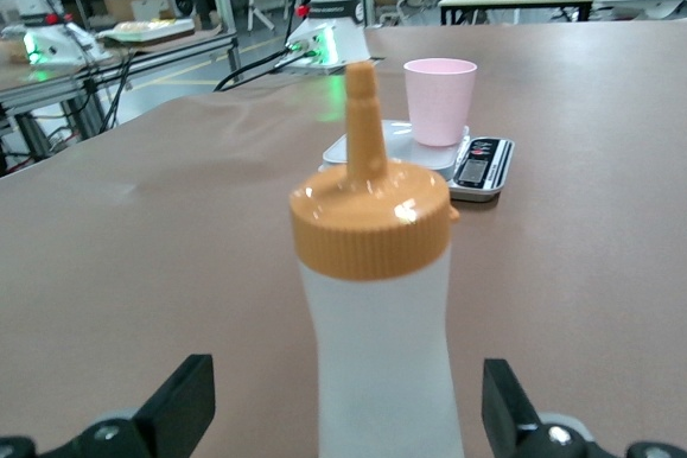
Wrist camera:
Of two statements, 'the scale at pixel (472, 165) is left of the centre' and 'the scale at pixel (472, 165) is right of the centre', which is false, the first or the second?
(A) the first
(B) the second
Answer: A
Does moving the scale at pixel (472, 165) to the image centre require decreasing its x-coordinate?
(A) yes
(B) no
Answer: A
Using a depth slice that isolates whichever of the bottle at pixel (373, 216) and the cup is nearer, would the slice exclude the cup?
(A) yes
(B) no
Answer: A
